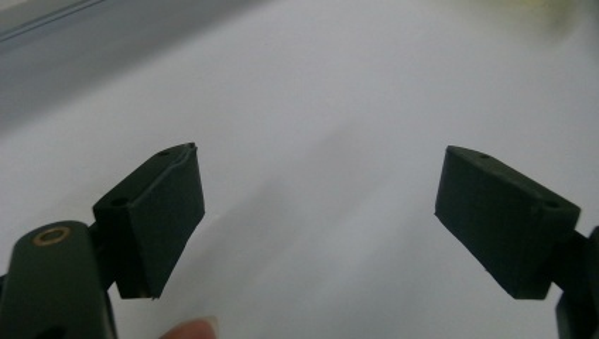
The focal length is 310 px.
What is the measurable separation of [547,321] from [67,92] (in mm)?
255

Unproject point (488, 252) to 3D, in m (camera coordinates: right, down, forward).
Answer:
(0.052, 0.023, 0.084)

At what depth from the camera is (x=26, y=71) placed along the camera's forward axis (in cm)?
14.5

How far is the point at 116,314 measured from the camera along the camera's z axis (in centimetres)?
11.6

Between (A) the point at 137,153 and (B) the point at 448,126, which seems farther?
(B) the point at 448,126

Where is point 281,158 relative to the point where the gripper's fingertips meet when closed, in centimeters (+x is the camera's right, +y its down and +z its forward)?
(-1.4, -0.1, 4.5)

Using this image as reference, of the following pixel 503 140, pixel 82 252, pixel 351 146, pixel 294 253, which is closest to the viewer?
pixel 82 252

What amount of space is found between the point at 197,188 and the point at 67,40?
0.124m

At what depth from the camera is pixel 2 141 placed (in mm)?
133

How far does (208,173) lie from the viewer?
144 millimetres

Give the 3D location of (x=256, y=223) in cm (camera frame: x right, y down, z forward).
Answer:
(-2.0, 2.5, 13.9)

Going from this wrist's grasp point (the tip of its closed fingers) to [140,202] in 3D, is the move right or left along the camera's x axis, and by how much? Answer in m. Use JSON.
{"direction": "left", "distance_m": 0.042}

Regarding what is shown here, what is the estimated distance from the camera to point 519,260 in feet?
0.245

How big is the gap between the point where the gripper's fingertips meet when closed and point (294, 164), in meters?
0.046

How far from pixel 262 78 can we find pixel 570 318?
0.500 ft

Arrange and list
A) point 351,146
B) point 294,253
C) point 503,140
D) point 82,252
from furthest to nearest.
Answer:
point 503,140
point 351,146
point 294,253
point 82,252

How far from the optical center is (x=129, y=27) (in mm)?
163

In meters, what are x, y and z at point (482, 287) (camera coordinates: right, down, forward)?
(0.089, 0.057, 0.147)

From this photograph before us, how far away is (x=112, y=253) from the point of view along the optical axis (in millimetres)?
71

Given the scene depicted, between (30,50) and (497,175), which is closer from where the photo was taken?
(497,175)

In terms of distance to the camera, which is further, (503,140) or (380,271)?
(503,140)

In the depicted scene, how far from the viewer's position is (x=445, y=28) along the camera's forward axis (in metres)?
0.207

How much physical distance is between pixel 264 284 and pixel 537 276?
0.095 metres

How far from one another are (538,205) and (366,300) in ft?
0.285

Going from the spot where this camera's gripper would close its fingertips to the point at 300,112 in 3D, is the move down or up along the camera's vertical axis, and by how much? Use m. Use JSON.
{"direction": "up", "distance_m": 0.026}

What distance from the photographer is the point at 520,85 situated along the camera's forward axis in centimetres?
20.2
